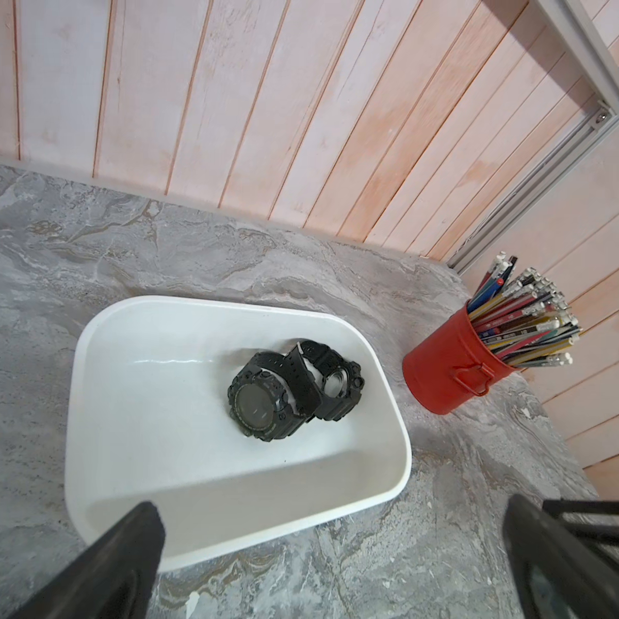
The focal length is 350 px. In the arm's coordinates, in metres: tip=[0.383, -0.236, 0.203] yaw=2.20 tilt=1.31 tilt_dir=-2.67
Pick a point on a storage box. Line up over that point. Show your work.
Storage box: at (76, 408)
Spot straight below the gripper: (175, 613)
Error right in the picture ≈ -0.088 m
Error up in the picture ≈ 0.068 m
Picture right, in the arm's axes = (cos(yaw), sin(yaw)) = (cos(2.20), sin(2.20)) = (-0.589, 0.808)
Picture up, in the arm's axes = (-sin(yaw), cos(yaw)) = (-0.808, -0.589)
Move = error right × picture right + error up × picture up = -0.088 × (-0.589, 0.808) + 0.068 × (-0.808, -0.589) = (-0.003, -0.111) m
Goal = tip + move = (0.383, -0.236) + (-0.003, -0.111) = (0.380, -0.347) m
Distance to move = √((-0.003)² + (-0.111)²) = 0.111 m
Already lined up (within 0.02 m)? 0.111 ≥ 0.02, so no
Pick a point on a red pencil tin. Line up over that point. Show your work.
Red pencil tin: at (446, 370)
Spot straight below the gripper: (175, 613)
Error right in the picture ≈ 0.226 m
Error up in the picture ≈ 0.212 m
Picture right, in the arm's axes = (cos(yaw), sin(yaw)) = (cos(2.20), sin(2.20)) = (-0.589, 0.808)
Picture up, in the arm's axes = (-sin(yaw), cos(yaw)) = (-0.808, -0.589)
Move = error right × picture right + error up × picture up = 0.226 × (-0.589, 0.808) + 0.212 × (-0.808, -0.589) = (-0.304, 0.058) m
Goal = tip + move = (0.383, -0.236) + (-0.304, 0.058) = (0.079, -0.178) m
Distance to move = √((-0.304)² + 0.058²) = 0.309 m
Already lined up (within 0.02 m)? 0.309 ≥ 0.02, so no
